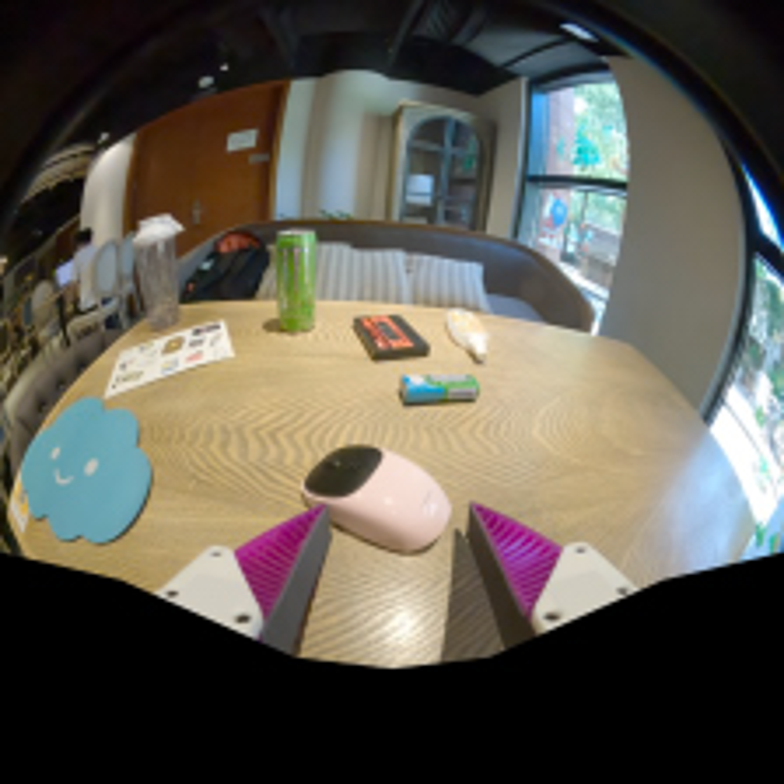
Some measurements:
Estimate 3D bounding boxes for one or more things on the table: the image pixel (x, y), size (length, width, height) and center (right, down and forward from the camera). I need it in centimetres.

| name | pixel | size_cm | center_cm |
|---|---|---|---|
| pink computer mouse | [376, 495] | [9.4, 5.7, 3.6] | [-1.0, 7.4, 20.0] |

